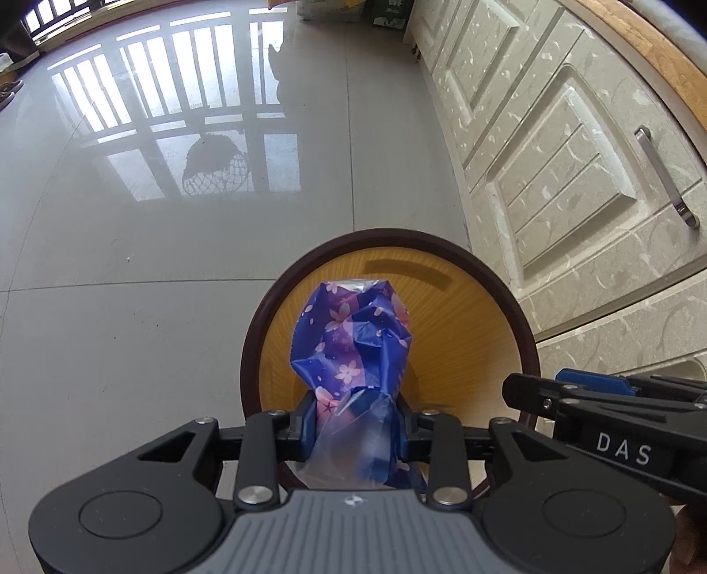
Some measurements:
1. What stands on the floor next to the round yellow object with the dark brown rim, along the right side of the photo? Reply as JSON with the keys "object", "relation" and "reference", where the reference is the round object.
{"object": "pale cabinets", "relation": "next to", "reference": "round yellow object with a dark brown rim"}
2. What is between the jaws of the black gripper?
The gripper is holding a crumpled blue and purple wrapper with pink flowers on it.
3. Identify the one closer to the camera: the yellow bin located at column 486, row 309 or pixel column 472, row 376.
The yellow bin located at column 486, row 309.
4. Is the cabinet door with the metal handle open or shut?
The cabinet door is shut.
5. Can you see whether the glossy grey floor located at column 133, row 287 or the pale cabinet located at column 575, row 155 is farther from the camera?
The glossy grey floor.
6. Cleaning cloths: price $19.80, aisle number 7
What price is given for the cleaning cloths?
The cleaning cloths are priced at $19.80.
